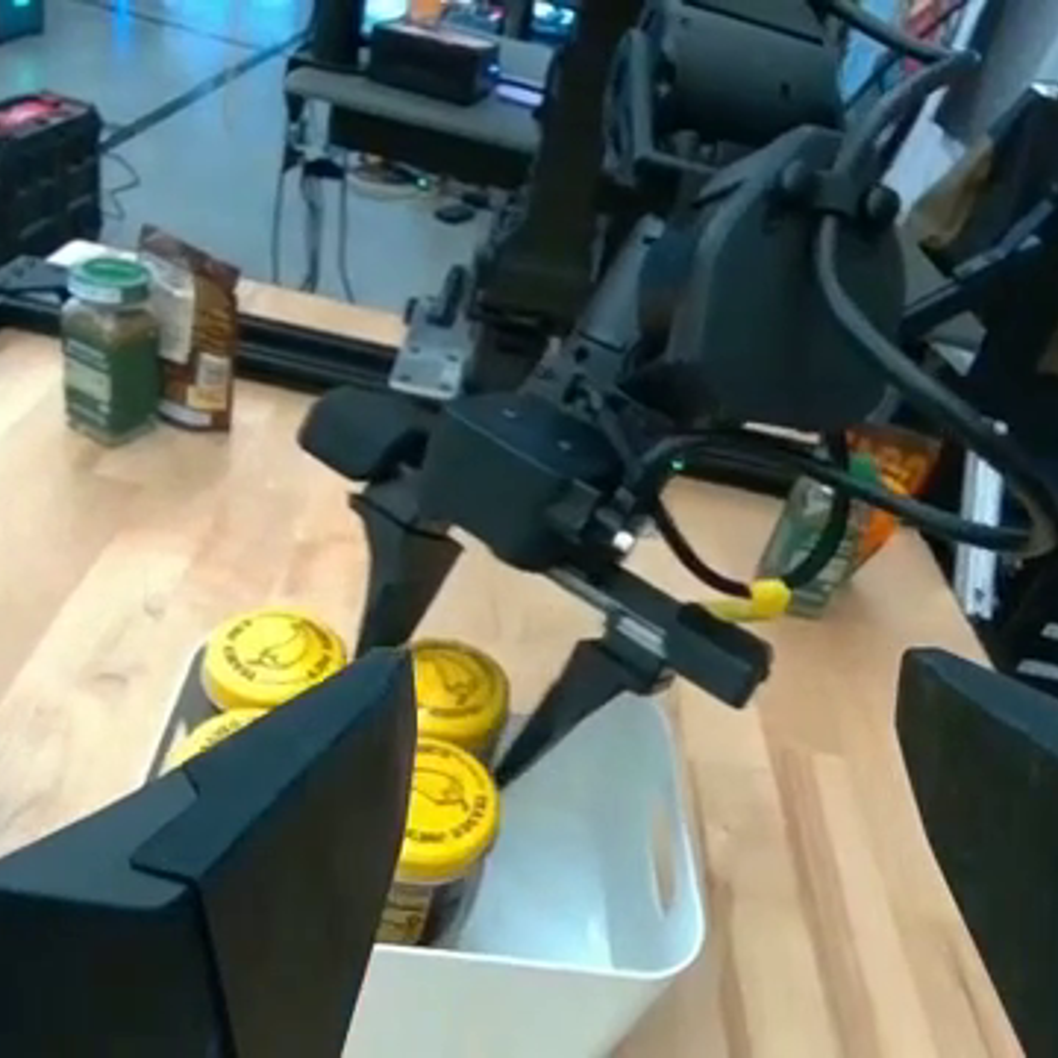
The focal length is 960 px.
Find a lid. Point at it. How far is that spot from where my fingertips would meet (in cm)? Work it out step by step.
Where the fingertips would meet: pixel (654, 705), depth ≈ 11.0 cm
Lid: pixel (451, 833), depth ≈ 29.1 cm
Ahead = object depth - fingertip depth = 29.1 - 11.0 = 18.1 cm
Right of the fingertips ≈ -4.5 cm
Down from the fingertips ≈ 7.1 cm
Distance = √(ahead² + right² + down²) = √(18.1² + (-4.5)² + 7.1²) = 20.0 cm
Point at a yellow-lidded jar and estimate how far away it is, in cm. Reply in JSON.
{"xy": [462, 692], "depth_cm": 33.9}
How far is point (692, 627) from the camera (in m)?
0.303
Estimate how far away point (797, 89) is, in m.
0.306
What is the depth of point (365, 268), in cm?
281.3
